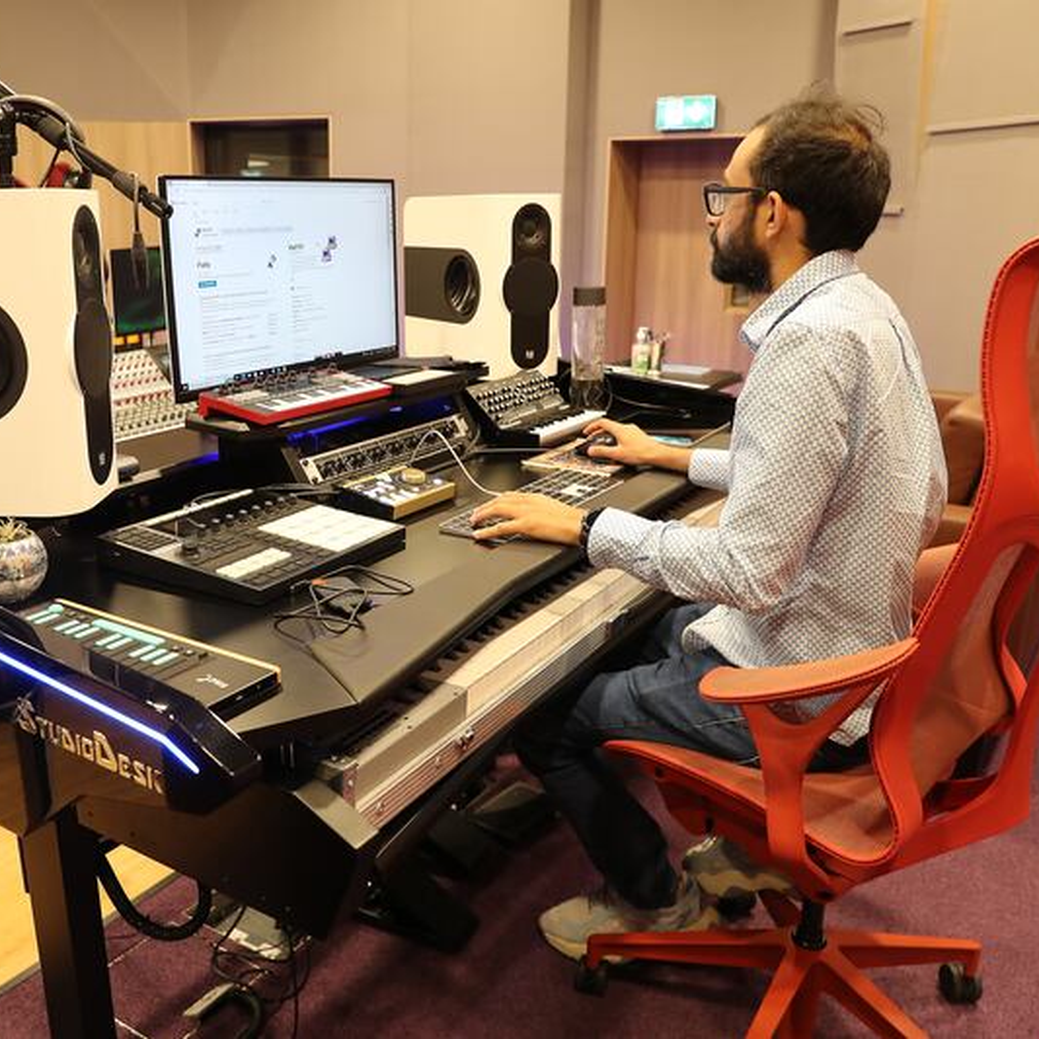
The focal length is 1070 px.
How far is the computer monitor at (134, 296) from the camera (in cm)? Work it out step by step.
Opposite edges: (127, 247), (133, 334)
Actual size across the line of sight ≈ 16.9 cm
Apparent size = sqrt((133 - 127)^2 + (334 - 247)^2) = 87 px
Depth = focal length * actual size / apparent size = 1070 * 16.9 / 87 = 207.9 cm
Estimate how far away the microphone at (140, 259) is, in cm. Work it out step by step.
Opposite edges: (138, 228), (140, 291)
Actual size across the line of sight ≈ 9.4 cm
Apparent size = sqrt((140 - 138)^2 + (291 - 228)^2) = 63 px
Depth = focal length * actual size / apparent size = 1070 * 9.4 / 63 = 159.7 cm
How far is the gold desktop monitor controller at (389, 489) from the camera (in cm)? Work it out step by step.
Opposite edges: (351, 509), (455, 482)
Actual size across the line of sight ≈ 17.8 cm
Apparent size = sqrt((455 - 351)^2 + (509 - 482)^2) = 107 px
Depth = focal length * actual size / apparent size = 1070 * 17.8 / 107 = 178.0 cm
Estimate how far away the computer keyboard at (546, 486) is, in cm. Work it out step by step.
Opposite edges: (439, 532), (610, 480)
Actual size across the line of sight ≈ 32.1 cm
Apparent size = sqrt((610 - 439)^2 + (532 - 480)^2) = 179 px
Depth = focal length * actual size / apparent size = 1070 * 32.1 / 179 = 191.9 cm
